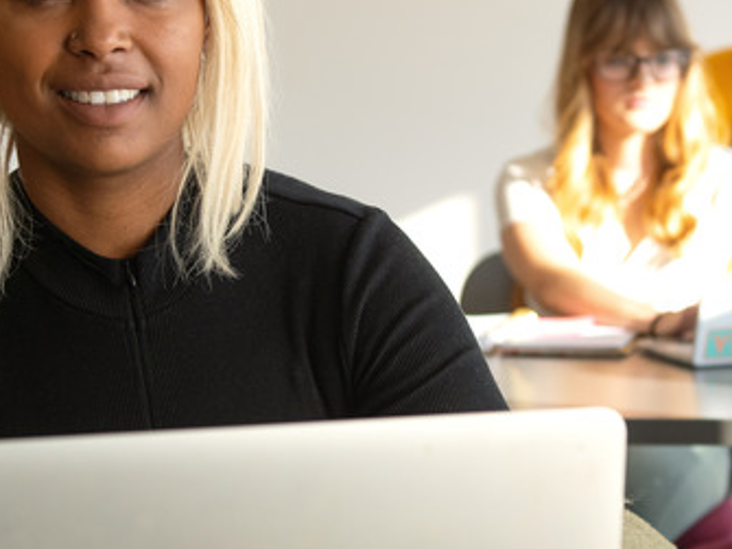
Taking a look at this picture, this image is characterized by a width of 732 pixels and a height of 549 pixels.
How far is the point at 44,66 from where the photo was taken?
1.48 metres

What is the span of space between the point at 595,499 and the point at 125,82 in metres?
0.73

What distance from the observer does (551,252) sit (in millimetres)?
3170

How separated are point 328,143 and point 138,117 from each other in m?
5.58

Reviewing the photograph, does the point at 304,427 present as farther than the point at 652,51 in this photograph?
No

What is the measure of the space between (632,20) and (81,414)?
1946mm

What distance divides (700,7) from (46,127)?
5450 mm

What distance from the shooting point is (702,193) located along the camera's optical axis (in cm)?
323

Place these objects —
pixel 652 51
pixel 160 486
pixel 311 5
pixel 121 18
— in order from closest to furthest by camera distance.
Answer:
pixel 160 486, pixel 121 18, pixel 652 51, pixel 311 5

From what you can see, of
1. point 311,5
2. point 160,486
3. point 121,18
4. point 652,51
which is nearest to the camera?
point 160,486

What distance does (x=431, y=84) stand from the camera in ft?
22.8

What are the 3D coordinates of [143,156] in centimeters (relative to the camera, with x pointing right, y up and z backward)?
(-18, 9, -151)

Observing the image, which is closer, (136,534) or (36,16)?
(136,534)

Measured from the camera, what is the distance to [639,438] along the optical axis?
2.35 meters

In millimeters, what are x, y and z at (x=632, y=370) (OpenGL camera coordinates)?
(382, -138, -2736)

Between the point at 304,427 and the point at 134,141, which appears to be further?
the point at 134,141

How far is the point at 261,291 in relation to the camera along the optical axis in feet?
5.11

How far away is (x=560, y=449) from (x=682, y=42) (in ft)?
8.26

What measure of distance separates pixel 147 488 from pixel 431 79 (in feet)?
20.3

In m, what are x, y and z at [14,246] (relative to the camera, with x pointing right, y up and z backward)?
(-0.28, 0.02, -1.52)

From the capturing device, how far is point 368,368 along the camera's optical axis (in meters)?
1.55

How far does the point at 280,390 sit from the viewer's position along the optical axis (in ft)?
5.05

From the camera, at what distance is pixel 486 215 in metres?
6.98
